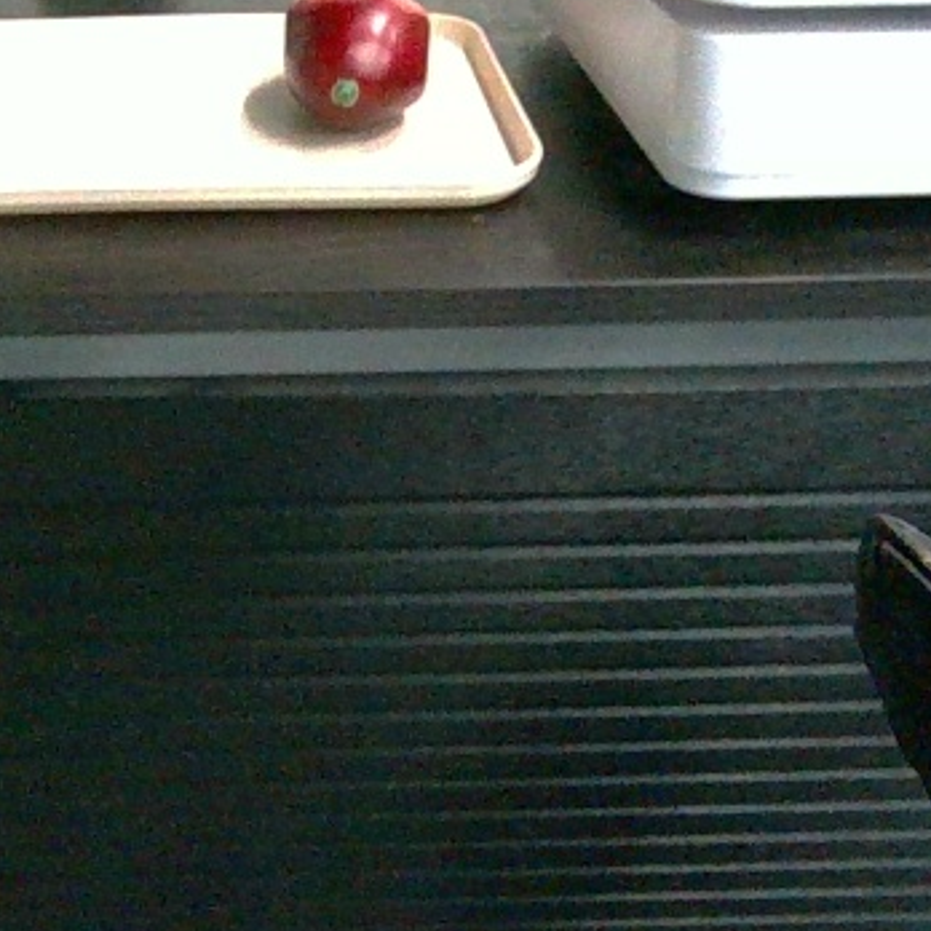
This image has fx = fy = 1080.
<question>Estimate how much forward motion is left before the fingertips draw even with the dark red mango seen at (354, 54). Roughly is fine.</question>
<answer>34cm more.</answer>
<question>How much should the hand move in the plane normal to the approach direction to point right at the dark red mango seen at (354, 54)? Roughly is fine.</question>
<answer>It's 1cm to the right and 5cm down in the gripper's frame.</answer>
